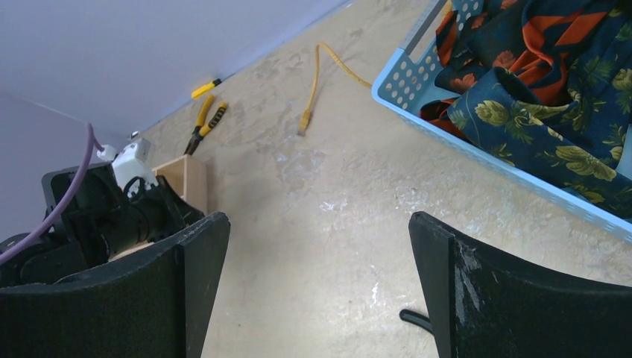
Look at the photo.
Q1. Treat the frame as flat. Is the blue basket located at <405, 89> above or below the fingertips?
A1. In the frame, the blue basket located at <405, 89> is above the fingertips.

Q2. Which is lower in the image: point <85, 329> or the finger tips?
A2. In the image, point <85, 329> appears lower than the finger tips.

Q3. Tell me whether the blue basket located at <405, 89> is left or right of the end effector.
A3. That's right.

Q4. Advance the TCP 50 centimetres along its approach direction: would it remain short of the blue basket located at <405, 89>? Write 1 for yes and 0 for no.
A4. 0

